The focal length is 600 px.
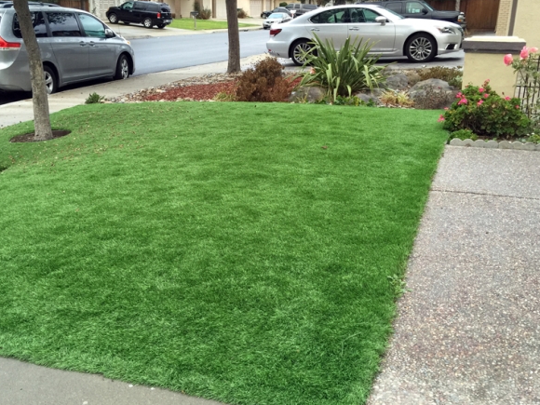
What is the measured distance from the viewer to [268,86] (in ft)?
36.2

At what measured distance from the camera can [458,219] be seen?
4.90 meters

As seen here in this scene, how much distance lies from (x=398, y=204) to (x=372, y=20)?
40.0 ft

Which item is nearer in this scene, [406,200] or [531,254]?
[531,254]

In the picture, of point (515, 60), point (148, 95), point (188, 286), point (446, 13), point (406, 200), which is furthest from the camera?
point (446, 13)

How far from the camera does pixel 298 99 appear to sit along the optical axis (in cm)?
1092

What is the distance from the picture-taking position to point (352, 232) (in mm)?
4488

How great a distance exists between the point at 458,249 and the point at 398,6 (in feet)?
70.0

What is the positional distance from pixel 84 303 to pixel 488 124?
5.58 m

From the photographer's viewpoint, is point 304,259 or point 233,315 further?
point 304,259

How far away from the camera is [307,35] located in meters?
16.4

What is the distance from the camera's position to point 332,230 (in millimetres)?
4520

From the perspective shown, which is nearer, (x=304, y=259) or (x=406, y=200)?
(x=304, y=259)

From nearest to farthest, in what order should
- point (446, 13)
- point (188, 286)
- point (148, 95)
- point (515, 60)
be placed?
point (188, 286) → point (515, 60) → point (148, 95) → point (446, 13)

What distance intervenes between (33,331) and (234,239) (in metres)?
1.58

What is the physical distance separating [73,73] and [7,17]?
194 cm

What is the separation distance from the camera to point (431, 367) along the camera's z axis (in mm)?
3002

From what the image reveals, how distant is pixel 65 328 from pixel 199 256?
1.09m

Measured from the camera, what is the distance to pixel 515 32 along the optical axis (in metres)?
13.3

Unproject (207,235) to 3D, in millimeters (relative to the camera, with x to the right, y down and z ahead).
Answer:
(-473, 245, 4459)

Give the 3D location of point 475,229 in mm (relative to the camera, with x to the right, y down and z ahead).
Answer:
(1584, 208, 4680)

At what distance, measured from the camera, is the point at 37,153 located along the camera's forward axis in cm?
738

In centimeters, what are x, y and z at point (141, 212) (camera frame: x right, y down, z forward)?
(-108, 9, 497)
